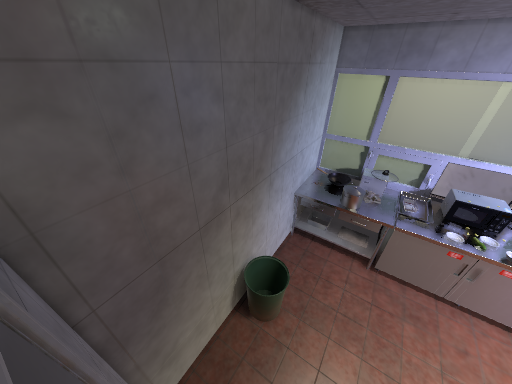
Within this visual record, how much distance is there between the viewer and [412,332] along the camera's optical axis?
2033 mm

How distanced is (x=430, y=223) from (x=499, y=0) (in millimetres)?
1849

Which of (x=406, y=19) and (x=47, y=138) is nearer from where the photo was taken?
(x=47, y=138)

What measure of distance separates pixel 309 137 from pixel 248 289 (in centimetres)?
186.5

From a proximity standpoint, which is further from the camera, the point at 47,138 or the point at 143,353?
the point at 143,353

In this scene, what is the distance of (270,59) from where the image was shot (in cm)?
134.4

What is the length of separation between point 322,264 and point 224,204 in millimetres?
1894

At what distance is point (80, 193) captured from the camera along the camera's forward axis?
2.257 feet

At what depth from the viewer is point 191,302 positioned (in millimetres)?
1473

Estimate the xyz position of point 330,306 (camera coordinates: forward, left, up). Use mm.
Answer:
(2234, -821, -1261)

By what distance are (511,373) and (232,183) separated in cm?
293.7

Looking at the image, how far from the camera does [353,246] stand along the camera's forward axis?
8.831ft

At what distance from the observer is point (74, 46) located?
0.566 m

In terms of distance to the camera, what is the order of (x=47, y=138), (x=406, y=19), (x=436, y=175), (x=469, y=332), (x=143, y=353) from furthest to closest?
1. (x=436, y=175)
2. (x=469, y=332)
3. (x=406, y=19)
4. (x=143, y=353)
5. (x=47, y=138)

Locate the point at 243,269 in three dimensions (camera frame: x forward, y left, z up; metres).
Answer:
(2.093, 0.129, -0.800)

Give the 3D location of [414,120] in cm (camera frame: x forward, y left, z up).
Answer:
(235.4, -184.0, 83.0)

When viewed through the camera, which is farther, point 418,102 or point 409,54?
point 418,102

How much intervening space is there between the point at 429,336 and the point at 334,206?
5.041ft

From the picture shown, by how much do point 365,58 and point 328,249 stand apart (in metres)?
2.440

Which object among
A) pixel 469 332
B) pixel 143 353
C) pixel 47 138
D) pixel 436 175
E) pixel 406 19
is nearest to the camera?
pixel 47 138

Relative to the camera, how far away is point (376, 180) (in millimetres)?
2563

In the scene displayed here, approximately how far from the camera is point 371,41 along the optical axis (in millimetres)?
2239

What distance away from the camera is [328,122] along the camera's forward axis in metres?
2.866
